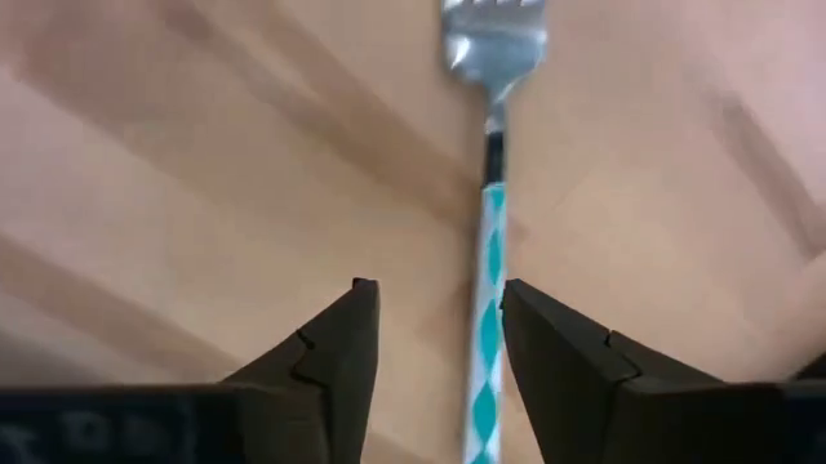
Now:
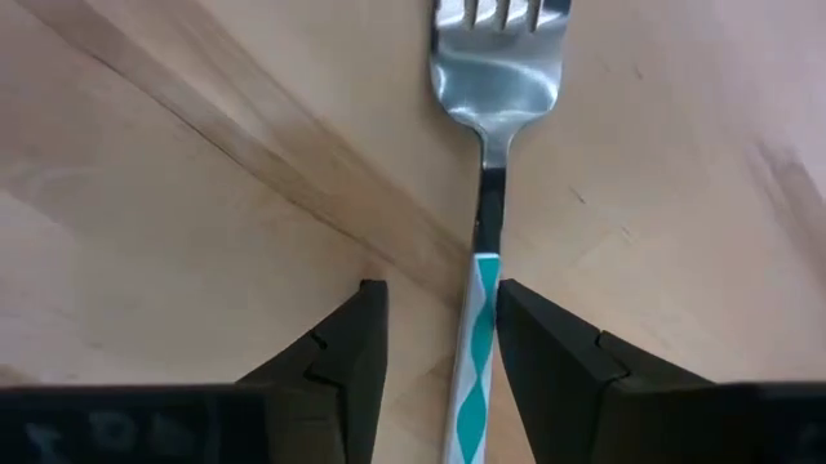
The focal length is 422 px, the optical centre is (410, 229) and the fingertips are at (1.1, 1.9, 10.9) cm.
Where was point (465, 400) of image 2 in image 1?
[483, 316]
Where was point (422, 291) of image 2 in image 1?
[442, 224]
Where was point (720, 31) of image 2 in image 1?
out of view
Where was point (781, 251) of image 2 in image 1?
[738, 184]
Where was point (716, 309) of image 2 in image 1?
[688, 237]
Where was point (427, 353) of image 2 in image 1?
[449, 280]
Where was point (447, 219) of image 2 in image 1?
[459, 161]
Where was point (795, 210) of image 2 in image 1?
[746, 148]
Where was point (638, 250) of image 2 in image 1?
[619, 183]
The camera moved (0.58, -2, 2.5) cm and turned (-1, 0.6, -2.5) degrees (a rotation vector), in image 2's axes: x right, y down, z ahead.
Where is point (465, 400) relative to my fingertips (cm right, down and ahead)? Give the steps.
Same point in image 1: (483, 316)
Lens distortion: small
Corrected for the turn = (483, 316) rotated by (1, -0.6, 2.5) degrees = (475, 311)
Shift in y = 311 - 400 = -89 px
Pixels from centre = 311 - 229 = 82 px
Depth = (focal length · move down - pixels from centre · move ahead) / shift = (422 · (-2) - 82 · 2.5) / (-89) = (-844 - 205) / (-89) = -1049 / (-89) = 11.8 cm
Right of the camera = (x - centre x) · depth / focal length = (465 - 410) · 11.8 / 422 = 1.5 cm
Down from the camera = (y - centre y) · depth / focal length = (400 - 229) · 11.8 / 422 = 4.8 cm
From the fingertips = (right, down, depth) - fingertips = (1.5, 4.8, 11.8) - (1.1, 1.9, 10.9) = (0.4, 2.9, 0.9) cm
If I closed now, would that point be between the fingertips? no
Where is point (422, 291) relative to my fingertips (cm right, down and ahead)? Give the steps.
Same point in image 1: (442, 224)
Lens distortion: small
Corrected for the turn = (442, 224) rotated by (1, -0.6, 2.5) degrees = (438, 218)
Shift in y = 218 - 291 = -73 px
Pixels from centre = 218 - 229 = -11 px
Depth = (focal length · move down - pixels from centre · move ahead) / shift = (422 · (-2) - (-11) · 2.5) / (-73) = (-844 - (-27.5)) / (-73) = -816.5 / (-73) = 11.2 cm
Right of the camera = (x - centre x) · depth / focal length = (422 - 410) · 11.2 / 422 = 0.3 cm
Down from the camera = (y - centre y) · depth / focal length = (291 - 229) · 11.2 / 422 = 1.6 cm
From the fingertips = (right, down, depth) - fingertips = (0.3, 1.6, 11.2) - (1.1, 1.9, 10.9) = (-0.8, -0.3, 0.3) cm
If I closed now, would that point be between the fingertips? yes
